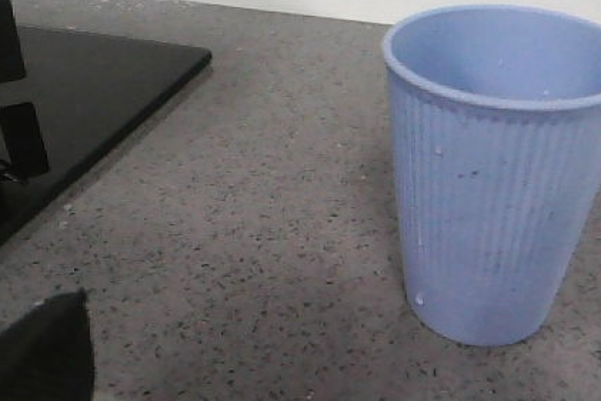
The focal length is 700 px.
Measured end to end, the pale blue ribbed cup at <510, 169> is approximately 11.8 cm.
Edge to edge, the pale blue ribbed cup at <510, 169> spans 6.7 cm.
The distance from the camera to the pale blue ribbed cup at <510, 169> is 19.7 cm.
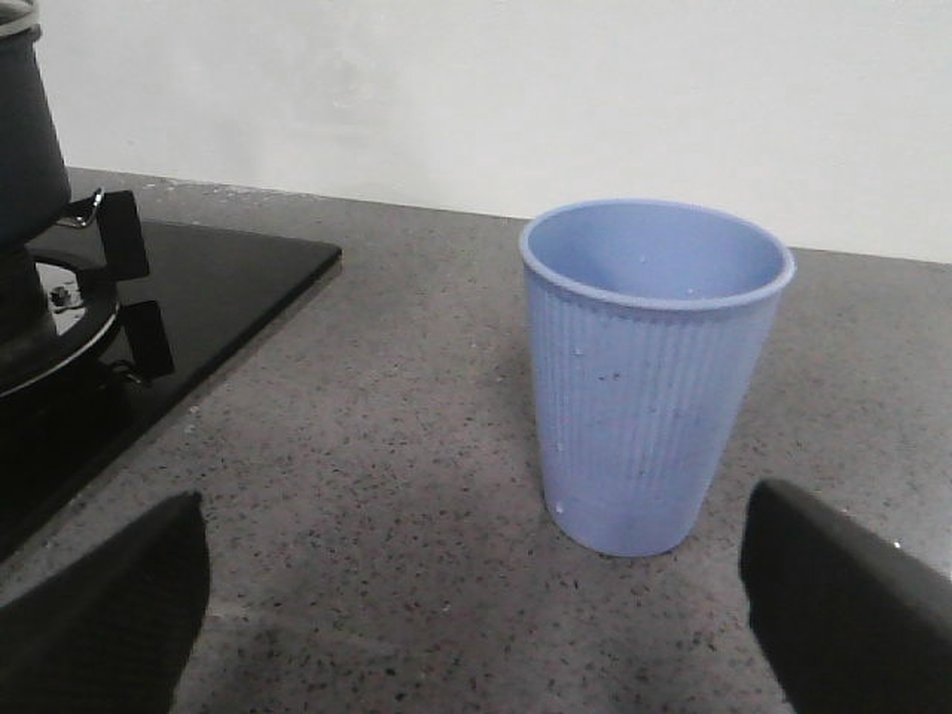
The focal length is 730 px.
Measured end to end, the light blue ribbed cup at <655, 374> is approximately 11.9 cm.
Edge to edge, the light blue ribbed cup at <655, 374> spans 6.7 cm.
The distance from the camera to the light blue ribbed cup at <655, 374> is 19.9 cm.
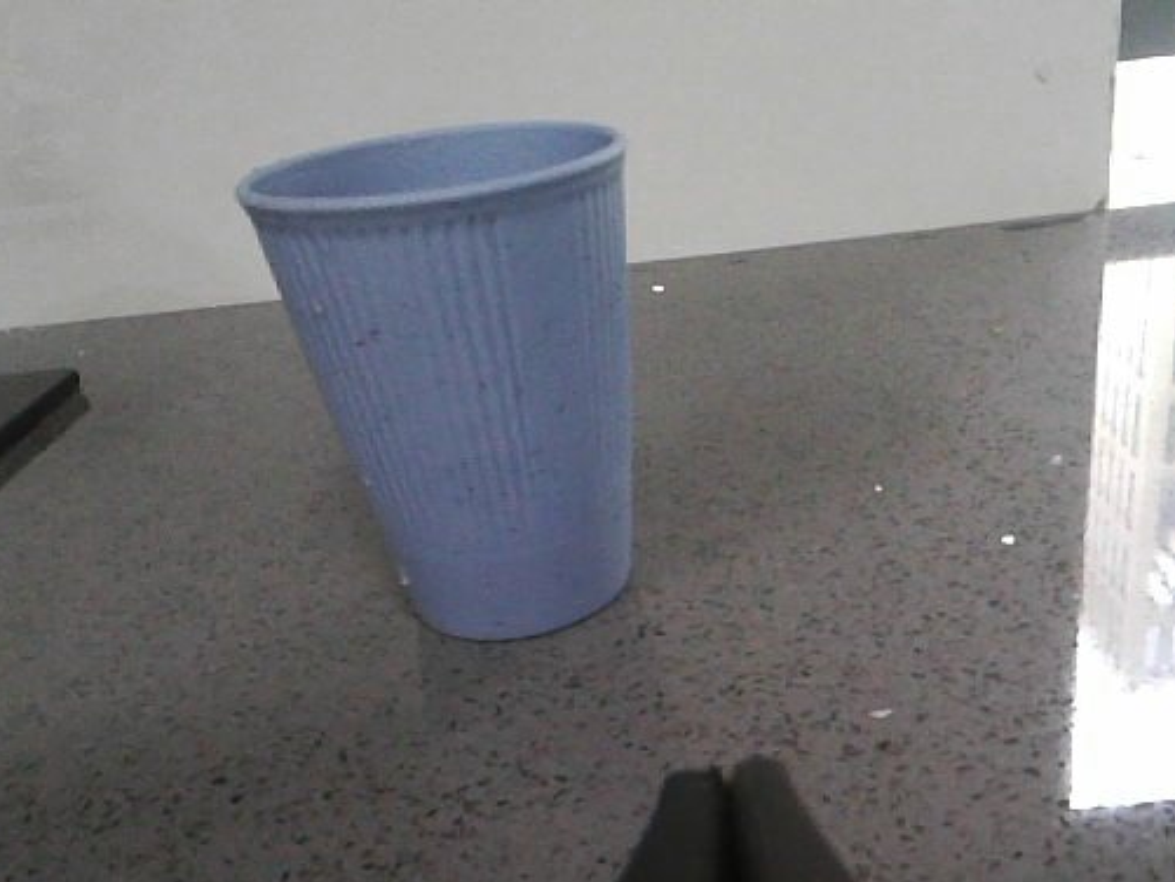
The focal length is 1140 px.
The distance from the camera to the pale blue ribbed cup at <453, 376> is 23.2 cm.
